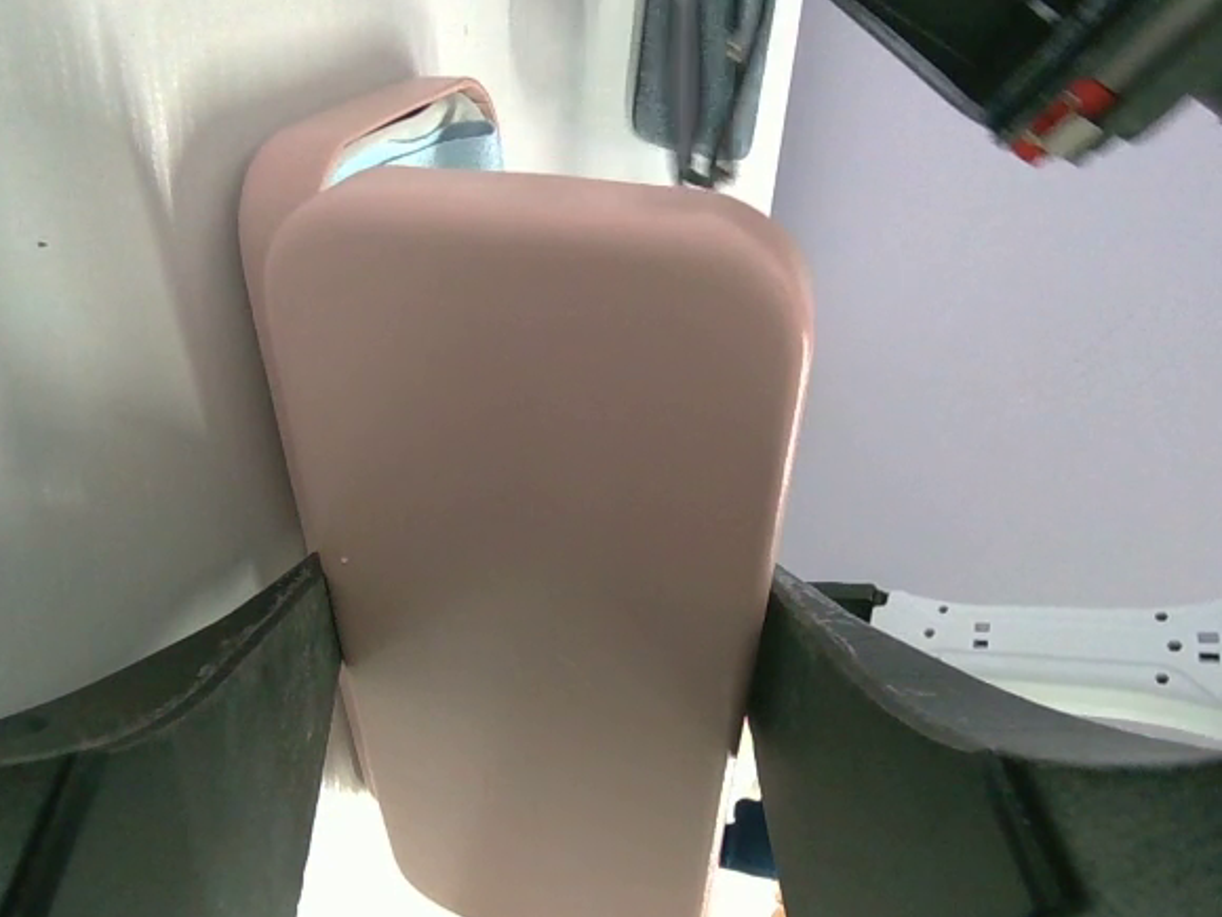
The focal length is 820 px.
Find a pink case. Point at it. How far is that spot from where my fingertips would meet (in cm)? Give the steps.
Where the fingertips would meet: at (541, 560), depth ≈ 14.9 cm
Pink case: at (536, 374), depth ≈ 10.4 cm
Ahead = object depth - fingertip depth = 10.4 - 14.9 = -4.5 cm
Right of the fingertips ≈ 0.0 cm
Down from the fingertips ≈ -2.9 cm
Distance = sqrt(ahead^2 + right^2 + down^2) = sqrt((-4.5)^2 + 0.0^2 + (-2.9)^2) = 5.4 cm
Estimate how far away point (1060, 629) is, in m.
0.445
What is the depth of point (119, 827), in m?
0.069
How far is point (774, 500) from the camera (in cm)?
10.5
